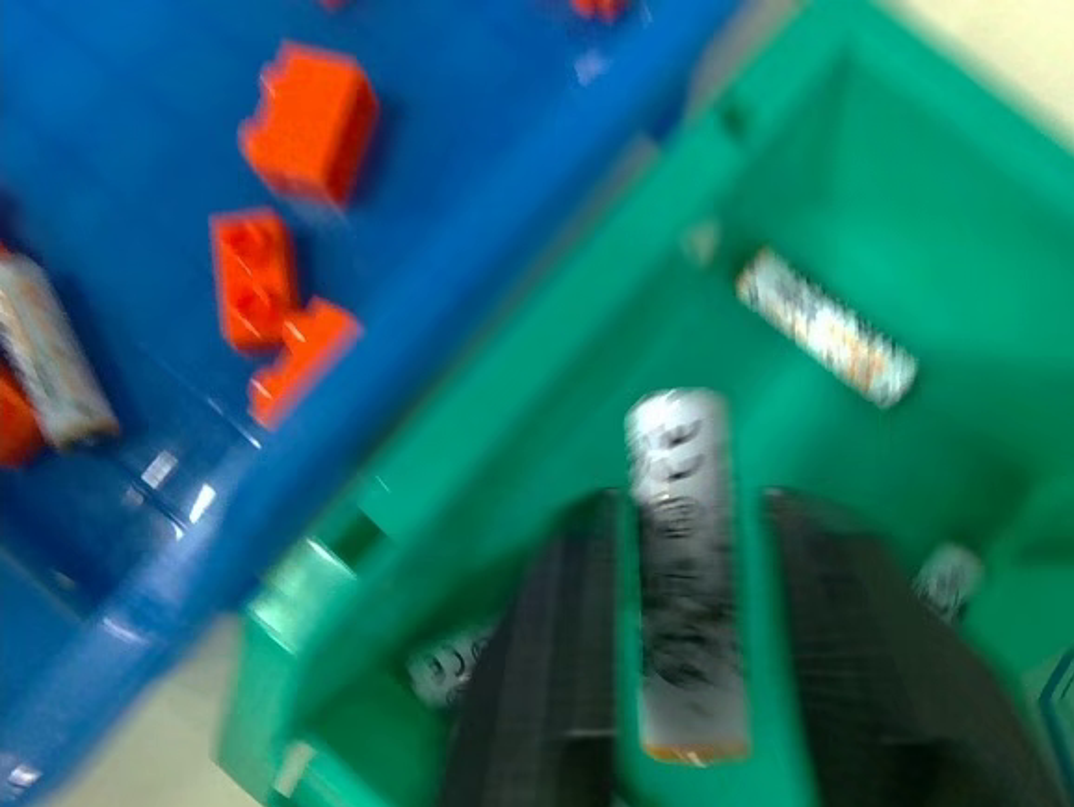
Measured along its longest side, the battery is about 0.050 metres.
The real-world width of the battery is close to 0.013 metres.
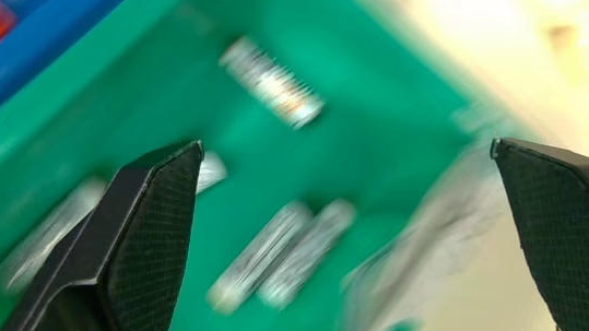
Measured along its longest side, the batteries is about 0.053 metres.
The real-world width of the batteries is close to 0.020 metres.
